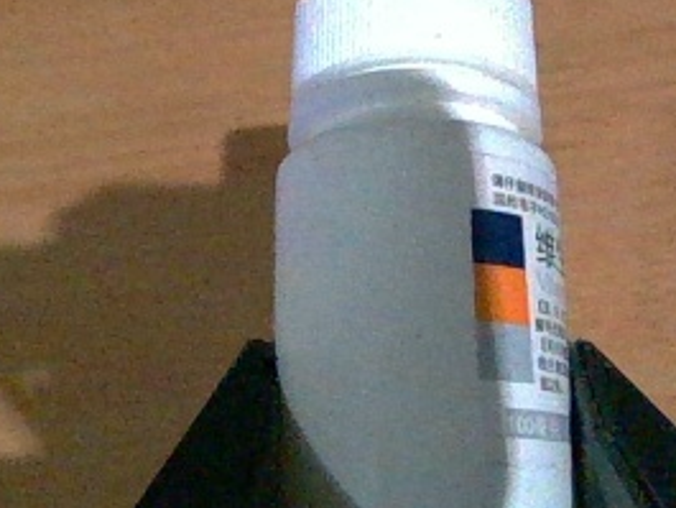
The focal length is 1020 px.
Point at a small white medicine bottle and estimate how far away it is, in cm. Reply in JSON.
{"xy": [419, 248], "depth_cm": 9.2}
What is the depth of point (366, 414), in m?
0.088
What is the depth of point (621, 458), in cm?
8.3
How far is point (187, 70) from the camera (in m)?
0.237
